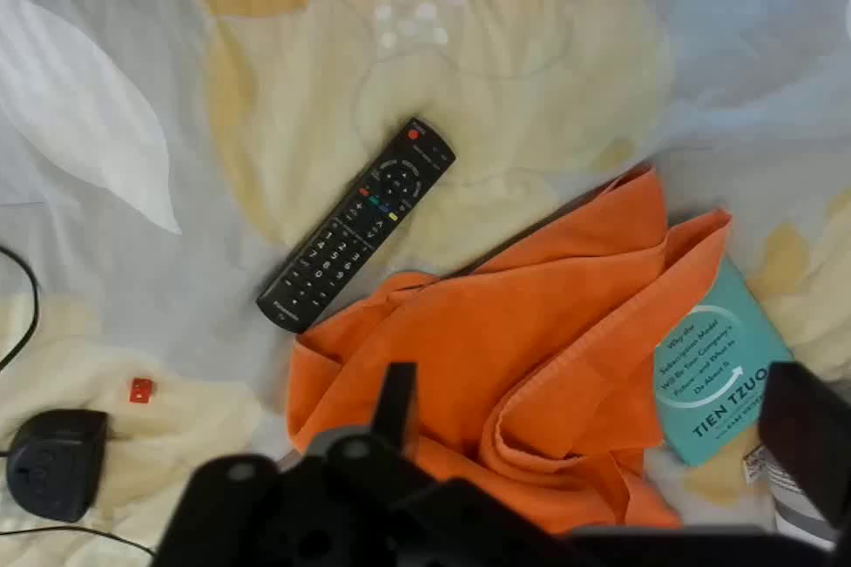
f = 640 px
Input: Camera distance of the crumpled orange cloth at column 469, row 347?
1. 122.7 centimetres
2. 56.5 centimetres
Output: 2.
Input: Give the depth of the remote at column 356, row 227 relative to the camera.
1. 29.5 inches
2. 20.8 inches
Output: 2.
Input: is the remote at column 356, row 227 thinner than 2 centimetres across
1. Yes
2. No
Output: 2.
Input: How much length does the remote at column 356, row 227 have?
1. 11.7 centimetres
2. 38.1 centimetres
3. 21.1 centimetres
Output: 3.
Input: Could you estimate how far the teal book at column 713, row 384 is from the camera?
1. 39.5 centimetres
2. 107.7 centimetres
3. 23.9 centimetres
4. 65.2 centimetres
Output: 4.
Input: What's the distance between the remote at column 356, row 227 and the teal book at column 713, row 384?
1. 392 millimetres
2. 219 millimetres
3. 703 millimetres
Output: 1.
